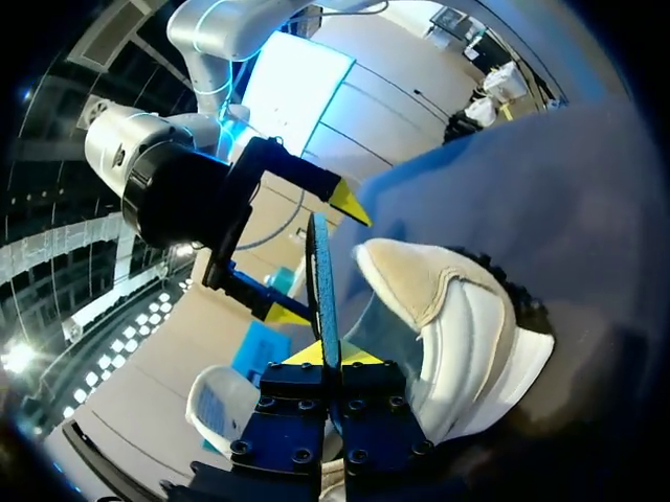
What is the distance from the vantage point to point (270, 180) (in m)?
2.04

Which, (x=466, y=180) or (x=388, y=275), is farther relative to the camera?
(x=466, y=180)

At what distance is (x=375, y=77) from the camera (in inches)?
65.77

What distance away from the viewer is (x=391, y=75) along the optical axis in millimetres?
1646

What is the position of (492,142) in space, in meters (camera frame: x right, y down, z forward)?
(0.211, -0.151, 0.208)

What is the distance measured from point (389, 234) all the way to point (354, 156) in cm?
181.5

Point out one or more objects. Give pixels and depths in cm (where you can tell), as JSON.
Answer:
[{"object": "sneaker", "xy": [471, 324], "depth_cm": 6.8}, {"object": "insole", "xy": [322, 277]}]

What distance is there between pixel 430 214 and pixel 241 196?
0.827ft

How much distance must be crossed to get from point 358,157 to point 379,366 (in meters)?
2.14

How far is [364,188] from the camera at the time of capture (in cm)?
83.2

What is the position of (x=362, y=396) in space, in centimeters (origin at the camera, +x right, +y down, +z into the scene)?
(1.1, 5.1, 6.7)

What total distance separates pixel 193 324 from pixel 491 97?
157.16 inches

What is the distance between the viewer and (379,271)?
3.04 inches

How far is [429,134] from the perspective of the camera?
73.60 inches

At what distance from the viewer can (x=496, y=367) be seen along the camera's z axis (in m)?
0.07

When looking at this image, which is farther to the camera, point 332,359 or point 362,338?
point 362,338

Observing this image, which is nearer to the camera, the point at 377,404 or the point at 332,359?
the point at 377,404

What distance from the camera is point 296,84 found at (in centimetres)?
119.9
